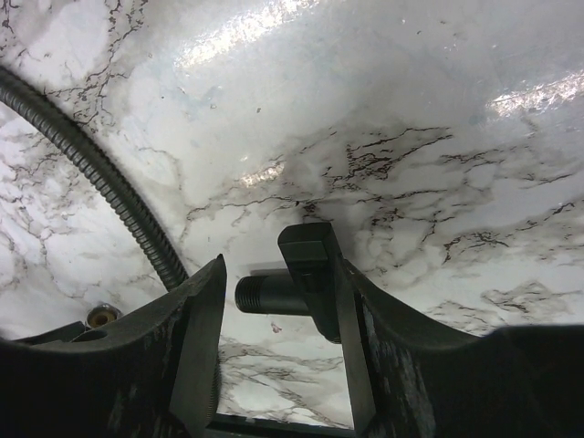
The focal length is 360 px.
Query: left or right to line up w/ the black hose seen at x=35, y=109? Use a full sentence.
Result: Relative to the gripper, the black hose seen at x=35, y=109 is on the left.
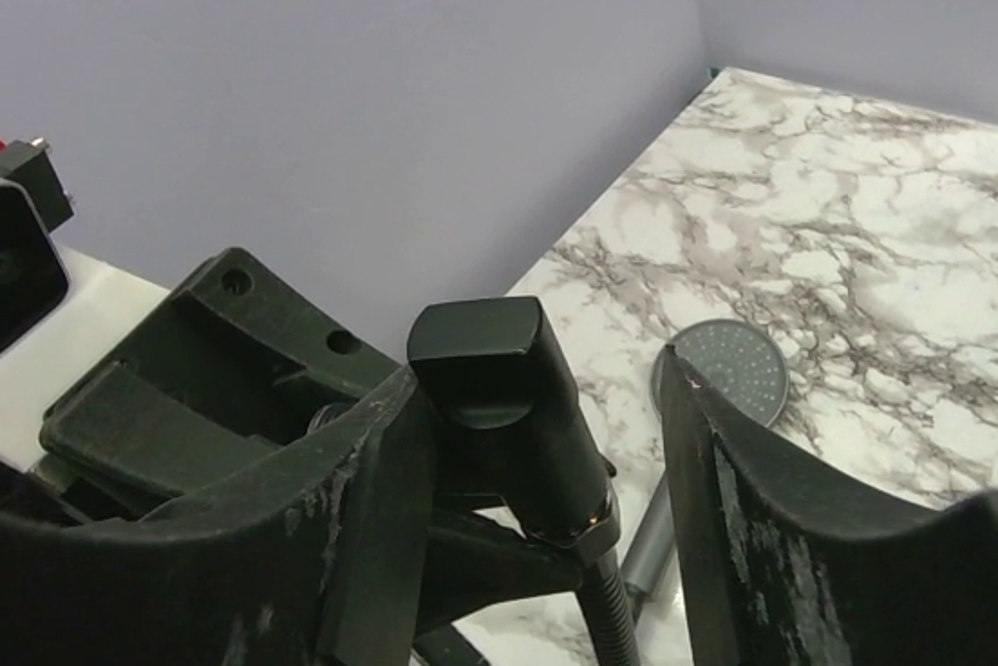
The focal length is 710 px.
Query: left or right to line up w/ the black ribbed hose? Use a full sentence.
Result: Relative to the gripper, the black ribbed hose is on the right.
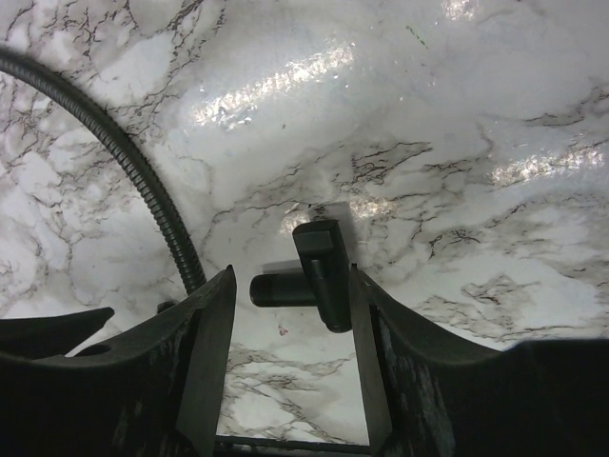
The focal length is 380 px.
Query: left or right to line up w/ the black hose? Use a full sentence.
Result: Relative to the gripper, the black hose is on the left.
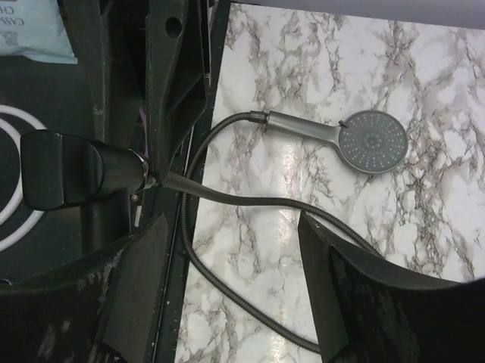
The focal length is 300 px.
Query: left or right to line up w/ the ribbed black hose seen at x=179, y=183? Use a full sentence.
Result: Relative to the gripper, the ribbed black hose seen at x=179, y=183 is on the left.
